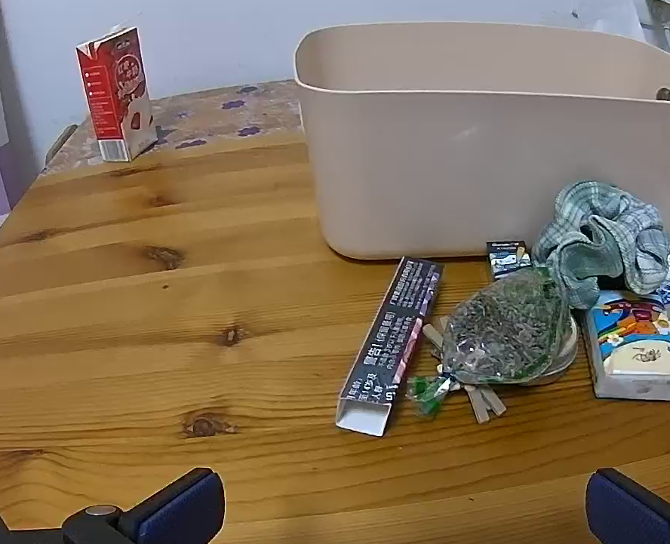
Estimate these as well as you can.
| measured depth of pixel (340, 323) | 32 cm |
| depth of pixel (560, 212) | 29 cm |
| depth to pixel (105, 69) | 49 cm |
| pixel (344, 415) depth estimate | 26 cm |
| further back: pixel (40, 502) or pixel (330, 136) | pixel (330, 136) |
| pixel (515, 180) depth (from camera) | 31 cm |
| est. distance pixel (515, 180) to pixel (340, 323) | 13 cm |
